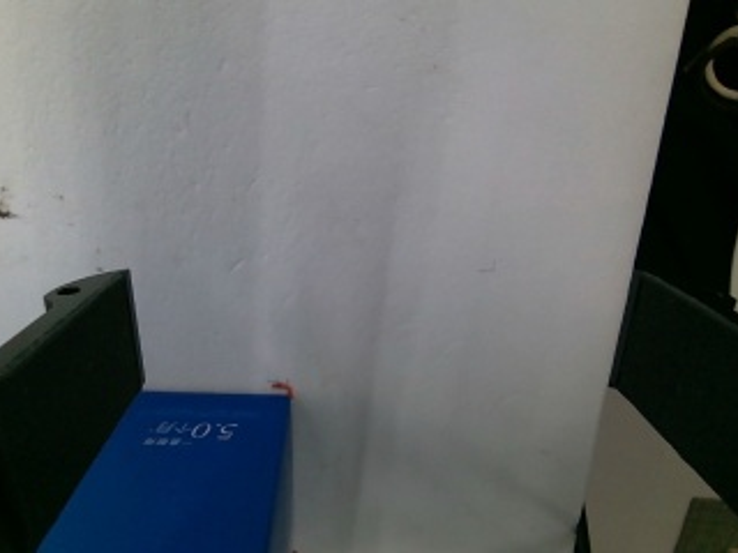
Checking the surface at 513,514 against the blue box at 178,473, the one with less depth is the blue box at 178,473.
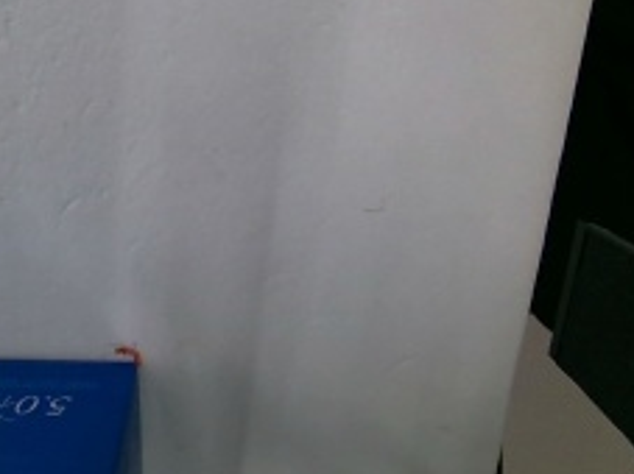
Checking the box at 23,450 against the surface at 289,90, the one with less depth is the box at 23,450.
